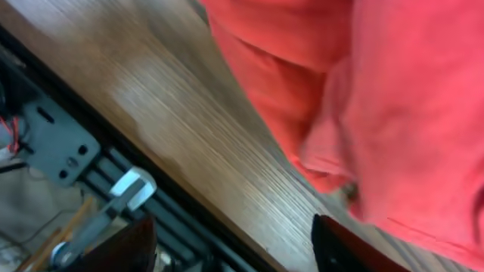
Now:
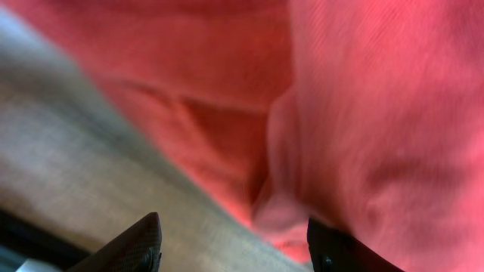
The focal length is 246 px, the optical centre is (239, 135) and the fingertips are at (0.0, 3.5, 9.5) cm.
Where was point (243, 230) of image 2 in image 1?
[288, 161]
